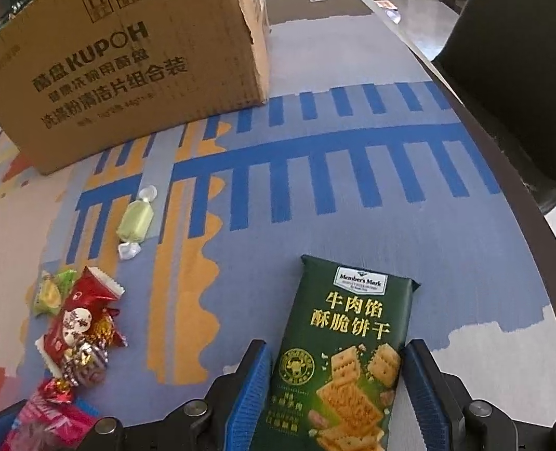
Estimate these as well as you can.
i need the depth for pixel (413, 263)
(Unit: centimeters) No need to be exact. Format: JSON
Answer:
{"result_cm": 13}
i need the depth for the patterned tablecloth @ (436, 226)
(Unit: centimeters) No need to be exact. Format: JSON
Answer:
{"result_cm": 14}
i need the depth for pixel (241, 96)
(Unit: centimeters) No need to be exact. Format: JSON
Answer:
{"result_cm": 22}
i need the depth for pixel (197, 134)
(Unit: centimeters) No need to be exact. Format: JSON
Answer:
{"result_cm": 22}
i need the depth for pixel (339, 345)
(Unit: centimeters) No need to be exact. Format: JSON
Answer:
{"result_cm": 11}
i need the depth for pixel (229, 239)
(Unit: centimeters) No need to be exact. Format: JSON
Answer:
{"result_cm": 16}
